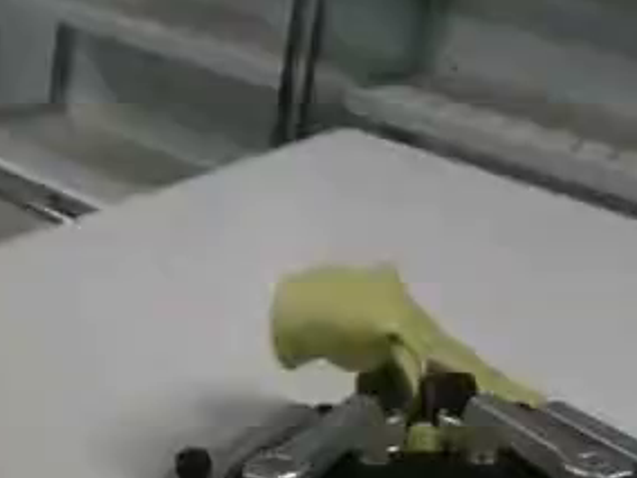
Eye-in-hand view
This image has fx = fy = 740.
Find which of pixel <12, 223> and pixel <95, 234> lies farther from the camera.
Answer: pixel <12, 223>
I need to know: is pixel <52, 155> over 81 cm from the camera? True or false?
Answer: true
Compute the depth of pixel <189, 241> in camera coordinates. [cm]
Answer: 43.6 cm
